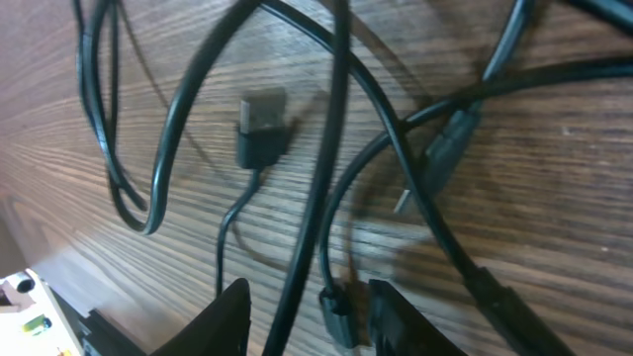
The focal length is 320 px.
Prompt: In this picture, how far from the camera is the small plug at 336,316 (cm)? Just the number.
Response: 11.1

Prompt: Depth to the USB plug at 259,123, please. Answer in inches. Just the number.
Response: 4.0

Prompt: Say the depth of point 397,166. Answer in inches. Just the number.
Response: 3.4

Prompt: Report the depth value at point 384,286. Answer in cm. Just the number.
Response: 8.5

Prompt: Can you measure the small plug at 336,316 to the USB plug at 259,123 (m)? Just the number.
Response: 0.071

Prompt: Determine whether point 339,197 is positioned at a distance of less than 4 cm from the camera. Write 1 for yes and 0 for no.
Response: 0

